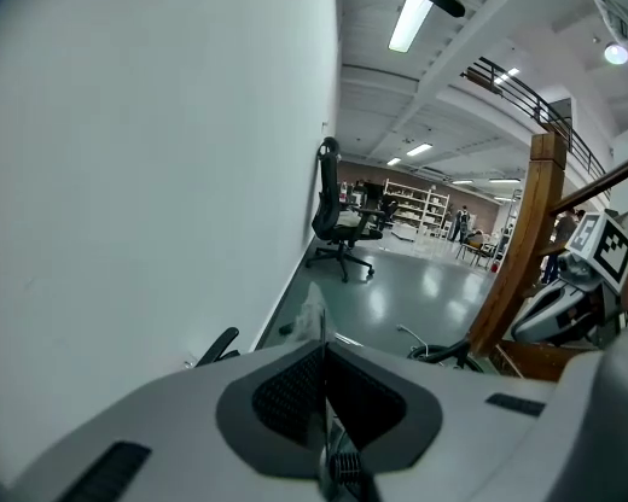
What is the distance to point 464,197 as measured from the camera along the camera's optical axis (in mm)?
4123

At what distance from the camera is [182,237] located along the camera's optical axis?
0.855 feet

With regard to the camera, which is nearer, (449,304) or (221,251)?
(221,251)

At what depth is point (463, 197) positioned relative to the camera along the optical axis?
413.3 cm

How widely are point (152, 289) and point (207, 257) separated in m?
0.13

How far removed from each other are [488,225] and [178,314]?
6.32 meters

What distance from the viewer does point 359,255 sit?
230.3cm

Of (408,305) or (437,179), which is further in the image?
(437,179)

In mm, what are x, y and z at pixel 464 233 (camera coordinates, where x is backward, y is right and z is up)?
(-3949, 3955, 489)

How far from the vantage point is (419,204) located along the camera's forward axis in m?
4.47

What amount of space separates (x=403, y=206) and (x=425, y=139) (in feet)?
5.99

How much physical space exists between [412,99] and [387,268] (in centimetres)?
274.9

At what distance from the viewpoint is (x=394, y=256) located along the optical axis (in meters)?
2.54

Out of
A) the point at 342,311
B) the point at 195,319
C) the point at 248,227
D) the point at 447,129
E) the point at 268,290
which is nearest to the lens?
the point at 195,319

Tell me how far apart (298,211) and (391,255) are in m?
1.93

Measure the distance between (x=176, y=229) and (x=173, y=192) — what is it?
0.188 feet

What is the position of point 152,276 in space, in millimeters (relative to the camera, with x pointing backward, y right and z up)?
(-206, -225, -35)

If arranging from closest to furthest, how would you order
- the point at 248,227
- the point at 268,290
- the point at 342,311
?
1. the point at 248,227
2. the point at 268,290
3. the point at 342,311

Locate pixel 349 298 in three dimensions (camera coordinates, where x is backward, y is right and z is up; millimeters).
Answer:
(-1284, 259, -349)

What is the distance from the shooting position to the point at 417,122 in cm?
307.8

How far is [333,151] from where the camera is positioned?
4.261ft

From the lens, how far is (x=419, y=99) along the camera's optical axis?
1992 millimetres

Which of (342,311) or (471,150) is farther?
(471,150)
